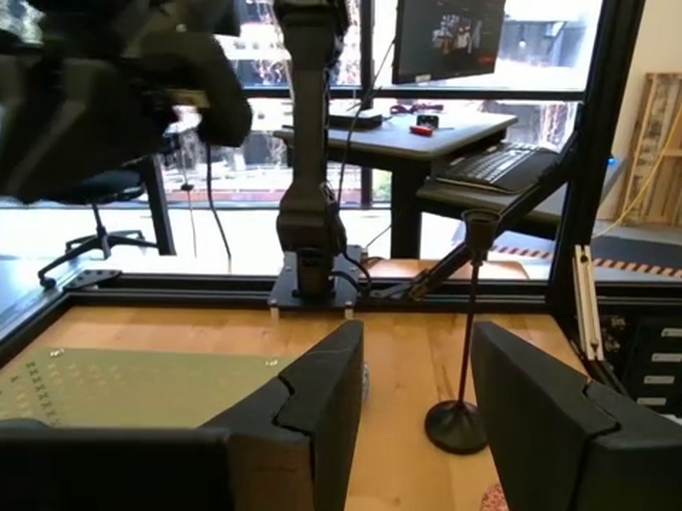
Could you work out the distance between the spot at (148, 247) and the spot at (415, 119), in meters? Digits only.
2.100
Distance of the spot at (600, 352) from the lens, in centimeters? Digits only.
57.1
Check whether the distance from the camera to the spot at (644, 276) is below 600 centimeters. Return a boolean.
True
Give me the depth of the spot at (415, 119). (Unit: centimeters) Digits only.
132.0
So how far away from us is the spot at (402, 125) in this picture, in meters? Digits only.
1.271
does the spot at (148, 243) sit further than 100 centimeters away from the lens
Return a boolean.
True
